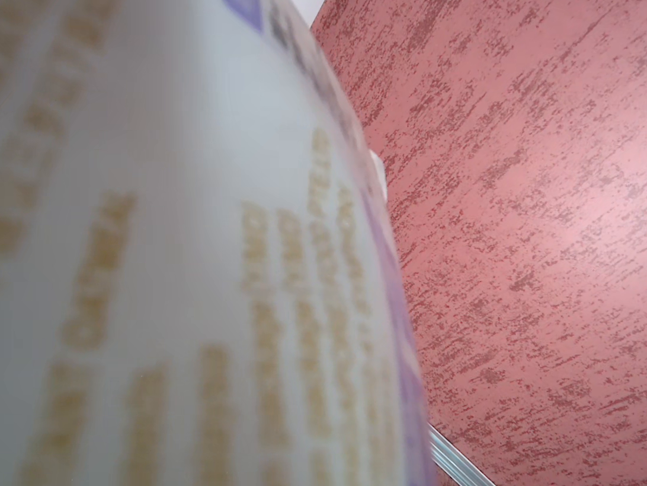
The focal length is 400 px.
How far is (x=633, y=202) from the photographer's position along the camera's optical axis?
1.682 ft

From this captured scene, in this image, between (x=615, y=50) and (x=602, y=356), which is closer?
(x=615, y=50)

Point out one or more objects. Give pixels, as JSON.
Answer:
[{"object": "blurred pouch", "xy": [57, 253]}]

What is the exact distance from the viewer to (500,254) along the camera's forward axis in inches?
24.09

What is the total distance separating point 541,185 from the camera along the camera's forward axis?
54.7 centimetres

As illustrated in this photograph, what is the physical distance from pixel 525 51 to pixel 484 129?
97 millimetres

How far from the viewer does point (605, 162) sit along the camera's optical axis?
0.506 meters

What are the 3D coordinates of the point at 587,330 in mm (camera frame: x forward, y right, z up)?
(608, 389, -119)

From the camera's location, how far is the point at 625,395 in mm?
626

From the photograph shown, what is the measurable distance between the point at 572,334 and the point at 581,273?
0.100m

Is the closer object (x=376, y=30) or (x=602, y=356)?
(x=376, y=30)

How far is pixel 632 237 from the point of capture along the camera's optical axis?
0.530m

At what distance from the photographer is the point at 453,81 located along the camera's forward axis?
536 mm

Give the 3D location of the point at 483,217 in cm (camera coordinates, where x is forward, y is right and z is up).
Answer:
(60.0, 23.5, 3.6)

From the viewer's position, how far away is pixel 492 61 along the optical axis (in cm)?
50.8

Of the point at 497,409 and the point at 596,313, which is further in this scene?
the point at 497,409

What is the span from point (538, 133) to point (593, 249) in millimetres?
169

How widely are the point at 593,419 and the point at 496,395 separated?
0.143 metres
